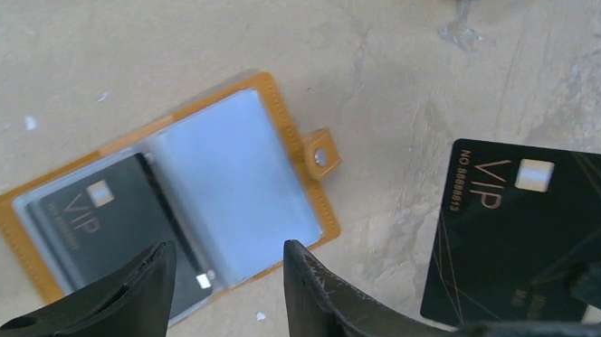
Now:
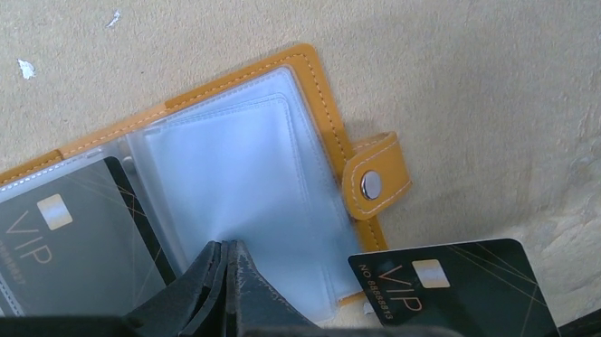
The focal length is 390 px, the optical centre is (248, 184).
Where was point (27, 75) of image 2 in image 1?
[30, 127]
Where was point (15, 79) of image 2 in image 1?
[20, 129]
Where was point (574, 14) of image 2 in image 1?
[392, 132]
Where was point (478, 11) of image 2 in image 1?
[339, 123]
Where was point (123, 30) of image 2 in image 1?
[108, 105]
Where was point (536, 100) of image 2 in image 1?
[371, 181]
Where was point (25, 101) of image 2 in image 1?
[25, 145]
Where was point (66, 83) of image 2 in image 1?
[60, 136]
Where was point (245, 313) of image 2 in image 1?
on the gripper
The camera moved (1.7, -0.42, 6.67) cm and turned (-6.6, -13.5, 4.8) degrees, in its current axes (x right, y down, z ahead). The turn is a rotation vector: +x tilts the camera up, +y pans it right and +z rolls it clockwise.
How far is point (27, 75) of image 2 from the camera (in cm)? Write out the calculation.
Match in image 1: (30, 127)
Lens distortion: small
With the camera's turn undone = (30, 127) rotated by (6.6, 13.5, -4.8) degrees = (130, 101)
Disparity in x = 130 - 27 = 103 px
Pixels from centre = 130 - 248 = -118 px
Depth = (focal length × move right - pixels from centre × move ahead) / disparity = (390 × 1.7 - (-118) × 6.67) / 103 = (663 - (-787.06)) / 103 = 1450.06 / 103 = 14.1 cm
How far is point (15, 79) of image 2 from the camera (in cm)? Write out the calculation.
Match in image 1: (20, 129)
Lens distortion: small
With the camera's turn undone = (20, 129) rotated by (6.6, 13.5, -4.8) degrees = (122, 104)
Disparity in x = 122 - 15 = 107 px
Pixels from centre = 122 - 248 = -126 px
Depth = (focal length × move right - pixels from centre × move ahead) / disparity = (390 × 1.7 - (-126) × 6.67) / 107 = (663 - (-840.42)) / 107 = 1503.42 / 107 = 14.1 cm
